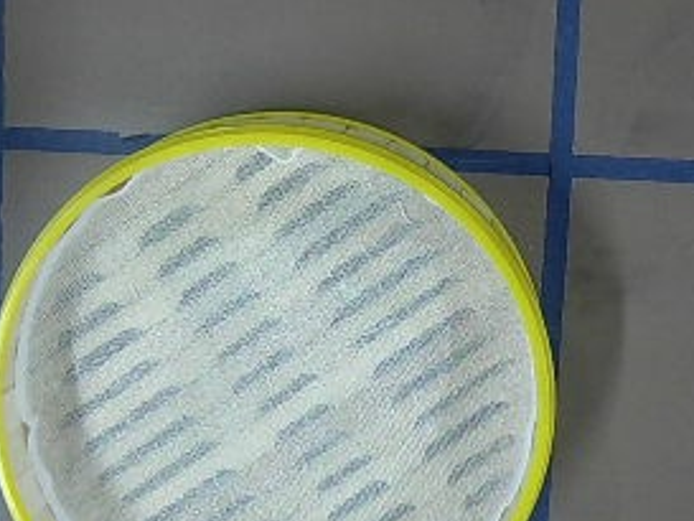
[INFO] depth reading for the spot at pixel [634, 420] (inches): 20.2
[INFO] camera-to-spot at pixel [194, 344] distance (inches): 19.6
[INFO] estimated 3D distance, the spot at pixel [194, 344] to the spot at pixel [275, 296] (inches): 1.5
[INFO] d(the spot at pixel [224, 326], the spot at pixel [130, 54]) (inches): 4.8
